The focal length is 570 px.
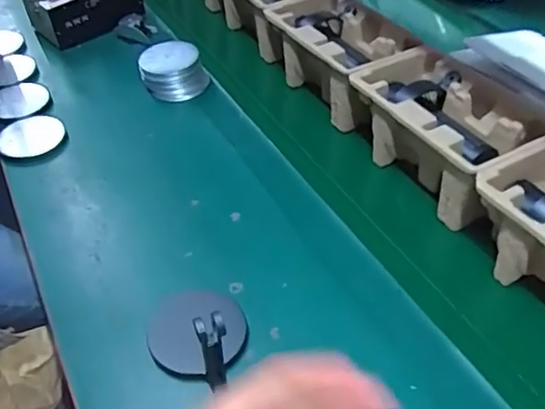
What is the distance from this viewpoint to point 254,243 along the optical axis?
0.667m

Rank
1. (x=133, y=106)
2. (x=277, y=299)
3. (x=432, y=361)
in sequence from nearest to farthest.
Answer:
(x=432, y=361) < (x=277, y=299) < (x=133, y=106)

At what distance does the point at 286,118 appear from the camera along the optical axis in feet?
2.869

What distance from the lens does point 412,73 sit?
783 millimetres

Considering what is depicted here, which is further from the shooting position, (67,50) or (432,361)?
(67,50)

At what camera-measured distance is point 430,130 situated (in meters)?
0.652

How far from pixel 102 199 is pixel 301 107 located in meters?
0.337

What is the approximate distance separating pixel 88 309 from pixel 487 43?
2.054 ft

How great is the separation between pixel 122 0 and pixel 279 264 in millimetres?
644

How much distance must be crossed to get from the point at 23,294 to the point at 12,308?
3.2 cm

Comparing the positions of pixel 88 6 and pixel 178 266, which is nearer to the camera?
pixel 178 266

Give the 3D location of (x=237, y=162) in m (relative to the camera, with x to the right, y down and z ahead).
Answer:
(-0.049, -0.058, 0.790)

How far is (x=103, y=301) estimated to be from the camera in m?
0.636

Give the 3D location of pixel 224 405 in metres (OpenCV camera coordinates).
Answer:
(-0.027, 0.112, 0.320)

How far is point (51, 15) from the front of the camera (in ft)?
3.217

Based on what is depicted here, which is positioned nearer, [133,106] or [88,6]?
[133,106]

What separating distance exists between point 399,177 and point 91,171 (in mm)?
418

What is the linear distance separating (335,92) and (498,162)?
0.271 m

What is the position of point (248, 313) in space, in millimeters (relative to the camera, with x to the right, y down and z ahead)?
(-25, 116, 608)

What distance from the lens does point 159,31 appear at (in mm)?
1061

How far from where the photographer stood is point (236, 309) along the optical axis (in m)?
0.612

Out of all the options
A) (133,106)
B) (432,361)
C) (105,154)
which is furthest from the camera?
(133,106)

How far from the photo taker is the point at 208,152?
801 mm
